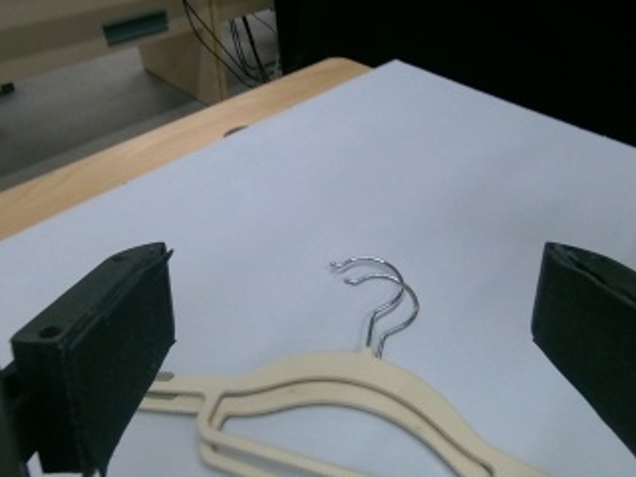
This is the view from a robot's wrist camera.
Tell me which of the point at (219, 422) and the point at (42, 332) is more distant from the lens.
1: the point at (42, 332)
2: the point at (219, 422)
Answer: 2
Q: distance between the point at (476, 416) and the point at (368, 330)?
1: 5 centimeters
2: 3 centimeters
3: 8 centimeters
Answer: 3
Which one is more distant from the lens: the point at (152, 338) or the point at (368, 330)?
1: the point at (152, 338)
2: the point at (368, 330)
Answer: 2
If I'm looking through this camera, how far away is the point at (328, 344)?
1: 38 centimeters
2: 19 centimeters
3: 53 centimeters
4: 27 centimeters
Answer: 4
